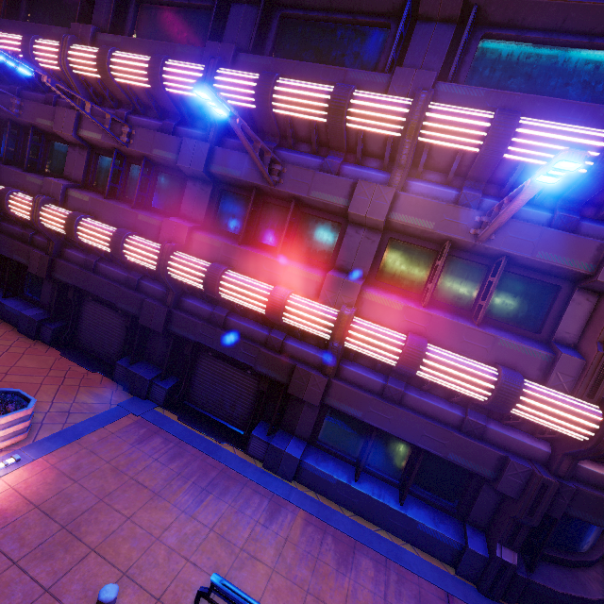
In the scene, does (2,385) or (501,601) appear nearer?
(501,601)

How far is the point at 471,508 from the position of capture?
282 inches

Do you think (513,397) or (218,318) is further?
(218,318)

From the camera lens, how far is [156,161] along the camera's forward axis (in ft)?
29.9

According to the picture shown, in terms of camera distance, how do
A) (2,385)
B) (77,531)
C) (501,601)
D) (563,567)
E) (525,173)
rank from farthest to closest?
(2,385) > (563,567) > (501,601) > (525,173) > (77,531)

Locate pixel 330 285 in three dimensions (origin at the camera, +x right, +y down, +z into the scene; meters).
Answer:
(0.69, -0.40, 7.25)

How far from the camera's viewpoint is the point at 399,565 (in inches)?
258

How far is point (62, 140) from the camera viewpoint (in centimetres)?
1044

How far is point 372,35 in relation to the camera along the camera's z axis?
7.45m

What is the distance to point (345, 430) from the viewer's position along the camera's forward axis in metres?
8.22

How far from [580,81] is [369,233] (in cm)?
519

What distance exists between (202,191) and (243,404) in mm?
6377

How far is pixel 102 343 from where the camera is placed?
10500 mm

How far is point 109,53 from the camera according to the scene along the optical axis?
27.0 feet

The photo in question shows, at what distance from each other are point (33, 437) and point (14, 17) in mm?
14307

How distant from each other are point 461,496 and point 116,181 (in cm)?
1339

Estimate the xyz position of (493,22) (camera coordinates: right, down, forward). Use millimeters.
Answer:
(4096, -5997, 6473)

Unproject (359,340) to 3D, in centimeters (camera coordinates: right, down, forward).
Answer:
(127, 85, 673)

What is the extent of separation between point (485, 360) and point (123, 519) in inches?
310

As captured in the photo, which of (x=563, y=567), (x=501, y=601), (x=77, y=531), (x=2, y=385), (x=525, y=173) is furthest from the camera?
(x=2, y=385)

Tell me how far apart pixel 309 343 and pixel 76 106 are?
827 centimetres

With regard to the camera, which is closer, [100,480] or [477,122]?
[477,122]

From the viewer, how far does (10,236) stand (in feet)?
36.5
